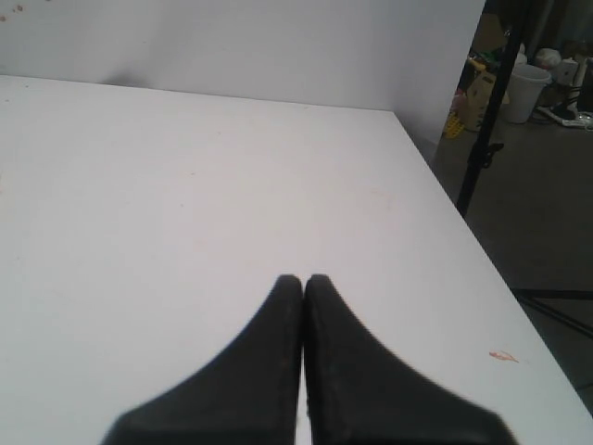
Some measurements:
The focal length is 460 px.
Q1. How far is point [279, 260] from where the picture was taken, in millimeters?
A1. 403 millimeters.

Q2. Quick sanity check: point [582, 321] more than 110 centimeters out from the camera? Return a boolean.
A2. True

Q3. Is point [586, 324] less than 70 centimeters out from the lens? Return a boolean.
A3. False

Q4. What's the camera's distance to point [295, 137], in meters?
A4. 0.622 meters.

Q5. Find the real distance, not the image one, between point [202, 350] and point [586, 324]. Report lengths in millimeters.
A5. 1512 millimeters.

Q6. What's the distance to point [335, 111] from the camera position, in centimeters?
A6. 72.1 centimeters.

